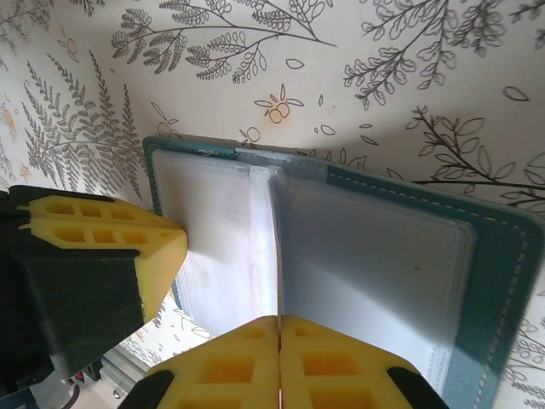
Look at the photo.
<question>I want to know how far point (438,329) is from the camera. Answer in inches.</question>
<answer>The range from the camera to point (438,329) is 4.3 in.</answer>
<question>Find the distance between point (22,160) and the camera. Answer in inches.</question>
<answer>In this image, the depth of point (22,160) is roughly 10.4 in.</answer>
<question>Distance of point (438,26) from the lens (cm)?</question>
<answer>The estimated depth of point (438,26) from the camera is 8.2 cm.</answer>
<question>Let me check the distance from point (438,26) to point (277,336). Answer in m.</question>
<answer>A straight line from point (438,26) to point (277,336) would be 0.085 m long.</answer>
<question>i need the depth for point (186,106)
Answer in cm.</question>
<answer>The z-distance from the camera to point (186,106) is 14.0 cm.</answer>
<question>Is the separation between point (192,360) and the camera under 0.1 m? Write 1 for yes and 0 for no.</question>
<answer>1</answer>
